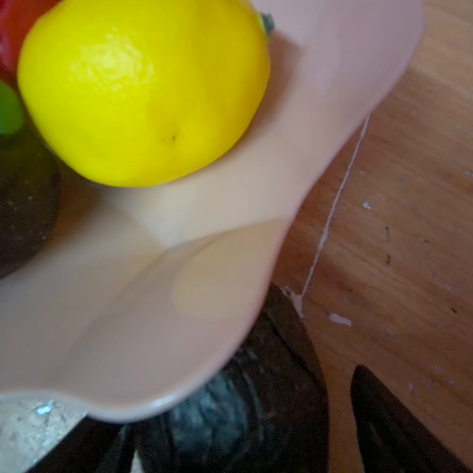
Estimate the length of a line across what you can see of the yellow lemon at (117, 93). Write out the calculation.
True size ≈ 7.5 cm
Endpoints: (21, 93), (265, 93)
Size in the image = 265 − 21 = 244 px
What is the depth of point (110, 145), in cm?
8.0
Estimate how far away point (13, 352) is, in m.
0.070
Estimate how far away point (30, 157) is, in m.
0.084
